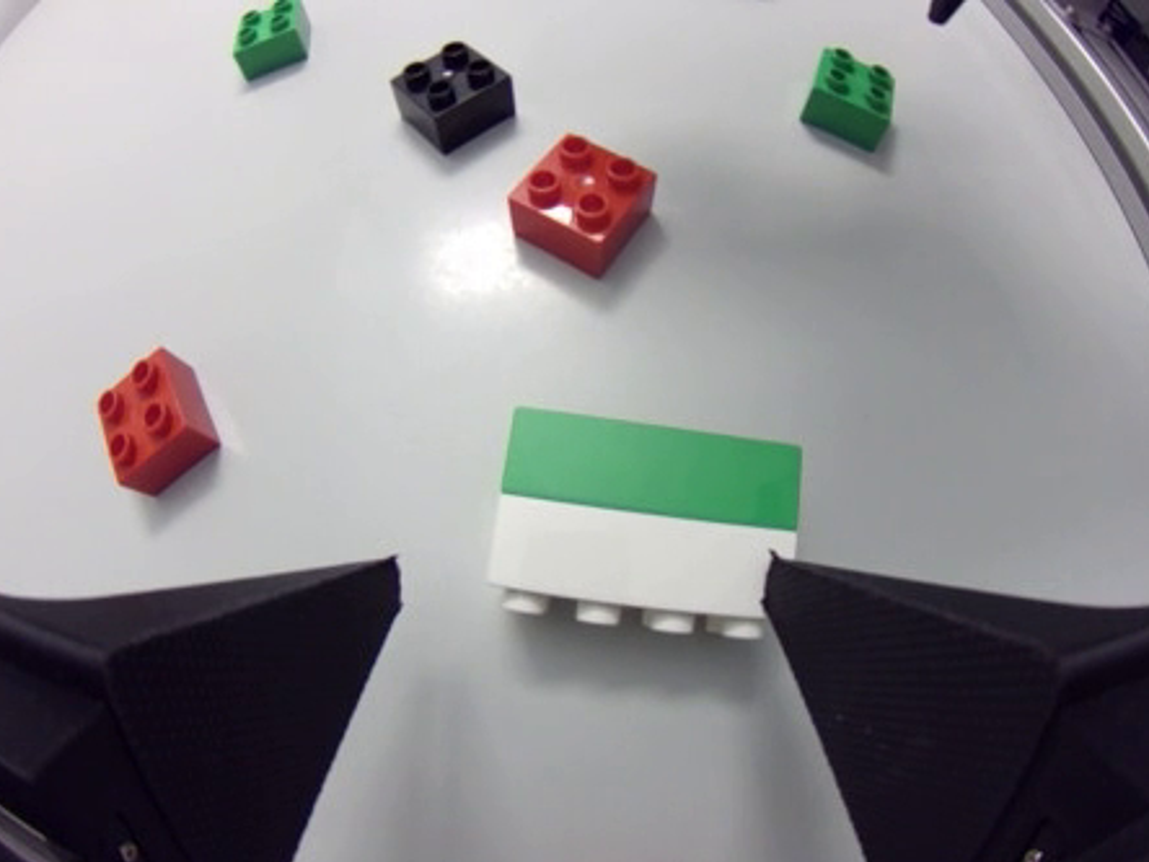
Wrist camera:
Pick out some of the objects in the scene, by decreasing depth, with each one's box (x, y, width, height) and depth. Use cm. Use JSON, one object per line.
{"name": "green toy brick", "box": [233, 0, 78, 80], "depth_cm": 18.8}
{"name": "green toy brick", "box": [800, 47, 95, 103], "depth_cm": 17.2}
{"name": "black toy brick", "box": [391, 41, 124, 112], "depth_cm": 17.0}
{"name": "red toy brick", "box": [507, 135, 150, 142], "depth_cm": 15.3}
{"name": "red toy brick", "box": [98, 347, 122, 147], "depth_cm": 13.3}
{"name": "green toy brick", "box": [502, 409, 300, 122], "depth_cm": 12.1}

